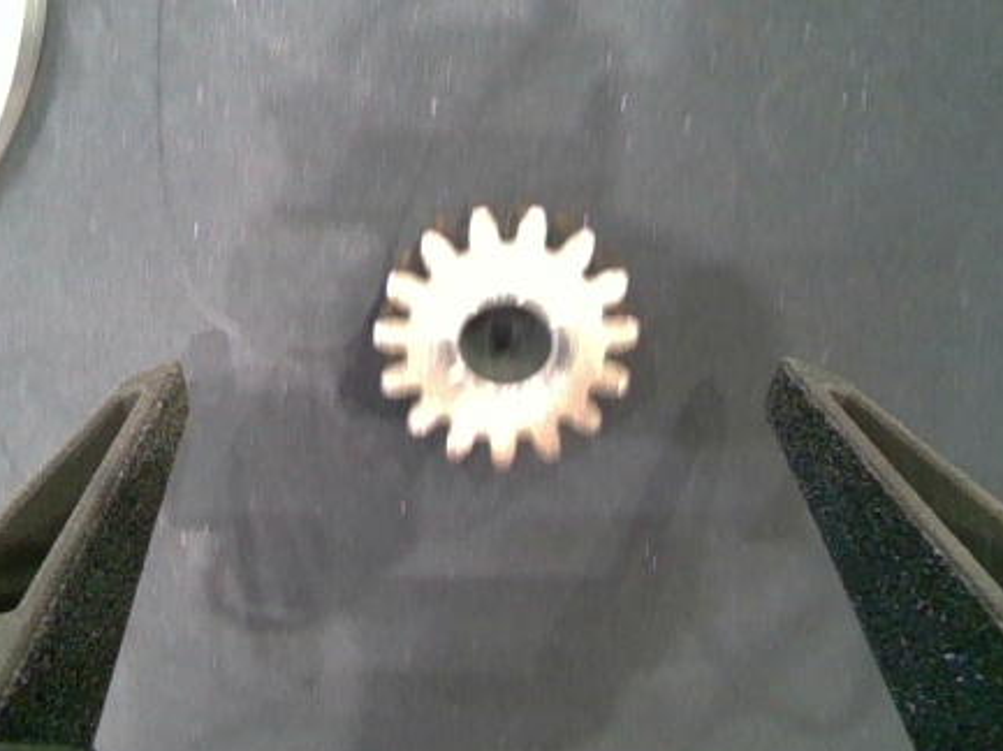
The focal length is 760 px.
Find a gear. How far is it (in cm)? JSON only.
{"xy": [508, 337], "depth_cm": 13.4}
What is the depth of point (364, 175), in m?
0.14
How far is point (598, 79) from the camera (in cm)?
12.8
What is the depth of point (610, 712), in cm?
17.7
